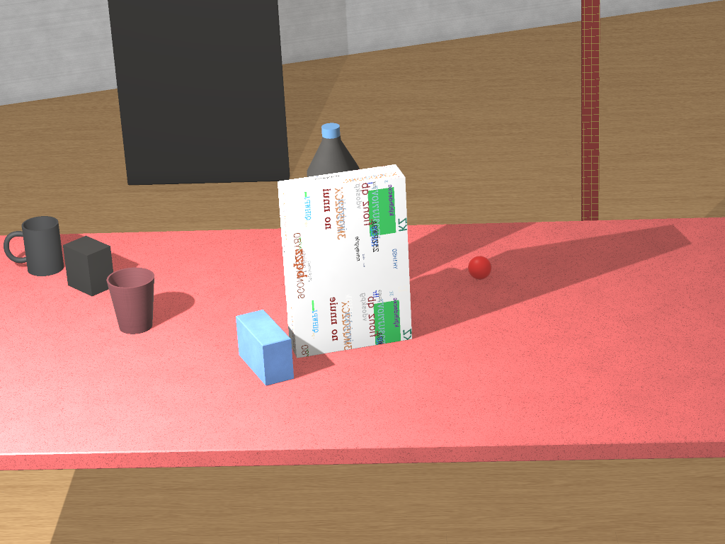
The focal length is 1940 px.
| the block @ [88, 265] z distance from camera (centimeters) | 335 |
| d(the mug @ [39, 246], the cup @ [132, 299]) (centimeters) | 32 |
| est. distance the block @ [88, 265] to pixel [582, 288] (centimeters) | 85 |
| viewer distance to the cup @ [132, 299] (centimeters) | 320 |
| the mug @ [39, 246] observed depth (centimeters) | 344 |
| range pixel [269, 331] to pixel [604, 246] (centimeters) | 71 |
